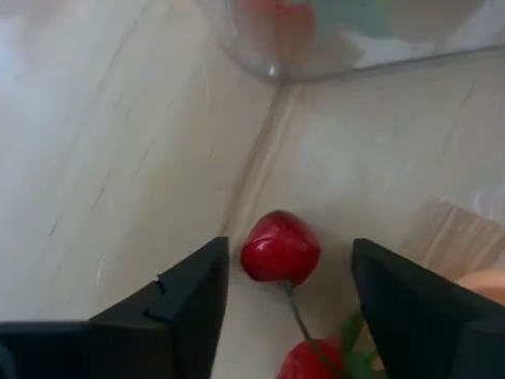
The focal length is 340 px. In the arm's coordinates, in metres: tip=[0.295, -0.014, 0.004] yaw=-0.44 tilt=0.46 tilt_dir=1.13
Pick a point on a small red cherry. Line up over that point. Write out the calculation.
Small red cherry: at (279, 250)
Spot straight below the gripper: (292, 252)
Error right in the image ≈ -0.005 m
Error up in the image ≈ 0.002 m
Image right, in the arm's axes = (cos(yaw), sin(yaw)) = (cos(-0.44), sin(-0.44)) = (0.905, -0.426)
Image up, in the arm's axes = (-sin(yaw), cos(yaw)) = (0.426, 0.905)
Move = error right · image right + error up · image up = -0.005 · (0.905, -0.426) + 0.002 · (0.426, 0.905) = (-0.004, 0.004) m
New position = tip + move = (0.295, -0.014) + (-0.004, 0.004) = (0.291, -0.010) m
Distance to move = √((-0.004)² + 0.004²) = 0.006 m
Lined up already (within 0.02 m)? 0.006 < 0.02, so yes
